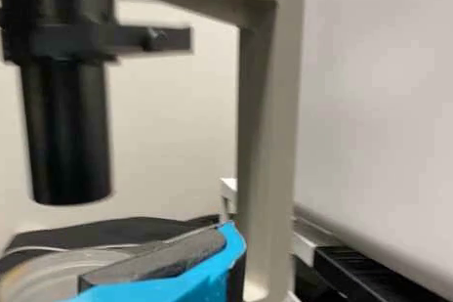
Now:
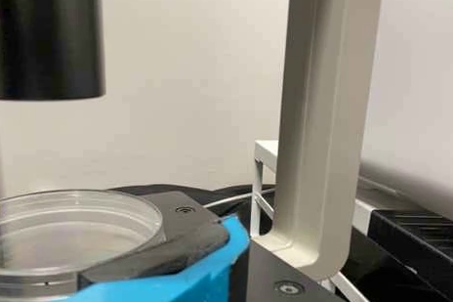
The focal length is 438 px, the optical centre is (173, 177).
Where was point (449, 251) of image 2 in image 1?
[368, 281]
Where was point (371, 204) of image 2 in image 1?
[314, 242]
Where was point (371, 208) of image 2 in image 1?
[314, 245]
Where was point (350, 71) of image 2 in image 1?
[282, 162]
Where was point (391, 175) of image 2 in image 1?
[325, 220]
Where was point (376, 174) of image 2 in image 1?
[315, 219]
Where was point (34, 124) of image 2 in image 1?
[17, 166]
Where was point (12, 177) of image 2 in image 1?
out of view
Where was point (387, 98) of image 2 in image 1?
[319, 160]
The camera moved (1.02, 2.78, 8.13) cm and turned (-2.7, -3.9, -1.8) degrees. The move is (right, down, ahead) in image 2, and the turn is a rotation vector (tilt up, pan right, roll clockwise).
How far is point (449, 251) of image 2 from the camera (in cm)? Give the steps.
Match in image 1: (368, 281)
Lens distortion: small
With the camera's turn undone = (368, 281) rotated by (2.7, 3.9, 1.8) degrees = (399, 269)
Shift in x = 399 - 449 = -50 px
Pixels from centre = 399 - 173 = 226 px
Depth = (focal length * move right - pixels from centre * move ahead) / shift = (438 * 1.02 - 226 * 8.13) / (-50) = (446.76 - 1837.38) / (-50) = -1390.62 / (-50) = 27.8 cm
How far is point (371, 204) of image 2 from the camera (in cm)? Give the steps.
Match in image 1: (314, 242)
Lens distortion: small
With the camera's turn undone = (314, 242) rotated by (2.7, 3.9, 1.8) degrees = (345, 227)
Shift in x = 345 - 371 = -26 px
Pixels from centre = 345 - 173 = 172 px
Depth = (focal length * move right - pixels from centre * move ahead) / shift = (438 * 1.02 - 172 * 8.13) / (-26) = (446.76 - 1398.36) / (-26) = -951.6 / (-26) = 36.6 cm
